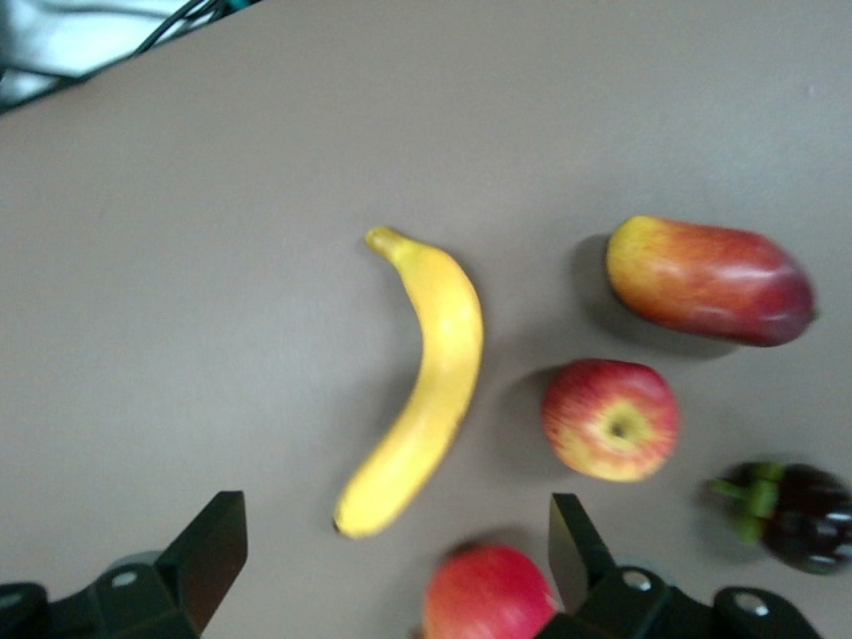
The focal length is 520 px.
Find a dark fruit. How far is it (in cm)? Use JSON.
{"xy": [794, 506], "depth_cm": 29.4}
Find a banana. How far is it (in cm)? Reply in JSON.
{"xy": [401, 465], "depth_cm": 30.2}
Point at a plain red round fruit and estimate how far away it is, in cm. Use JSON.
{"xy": [486, 593], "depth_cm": 28.2}
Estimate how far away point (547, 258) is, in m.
0.334
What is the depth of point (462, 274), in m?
0.311
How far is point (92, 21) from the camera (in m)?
0.331
